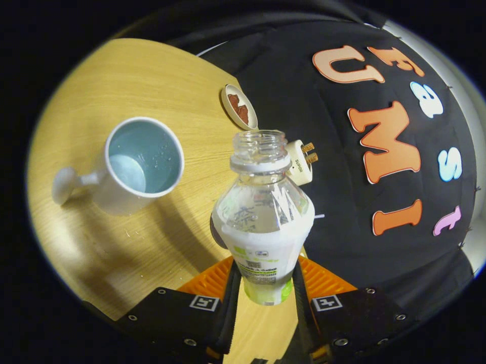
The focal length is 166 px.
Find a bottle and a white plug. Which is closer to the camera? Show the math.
Bottle: at (263, 222), depth ≈ 8.0 cm
White plug: at (301, 162), depth ≈ 40.2 cm
Comparison: 8.0 < 40.2
Answer: bottle
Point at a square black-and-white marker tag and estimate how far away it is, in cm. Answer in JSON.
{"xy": [204, 303], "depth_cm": 6.3}
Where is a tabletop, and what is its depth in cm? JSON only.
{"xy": [151, 242], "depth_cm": 16.4}
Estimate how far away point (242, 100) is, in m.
0.593
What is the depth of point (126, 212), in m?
0.130
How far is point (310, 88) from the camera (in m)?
0.583
